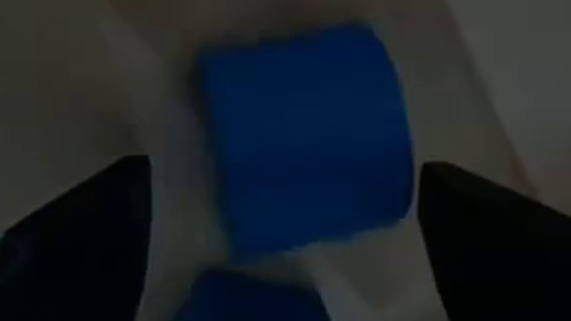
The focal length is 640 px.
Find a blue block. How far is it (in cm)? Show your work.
Position in the image: (302, 95)
Edge pixels: (289, 39), (327, 239)
Apparent span = √((327 − 289)² + (239 − 39)²) = 204 px
True span ≈ 3.5 cm
Distance = focal length × true span ÷ apparent span = 640 × 3.5 ÷ 204 = 11.0 cm
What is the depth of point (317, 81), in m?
0.10
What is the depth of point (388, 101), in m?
0.10
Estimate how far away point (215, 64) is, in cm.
10.5
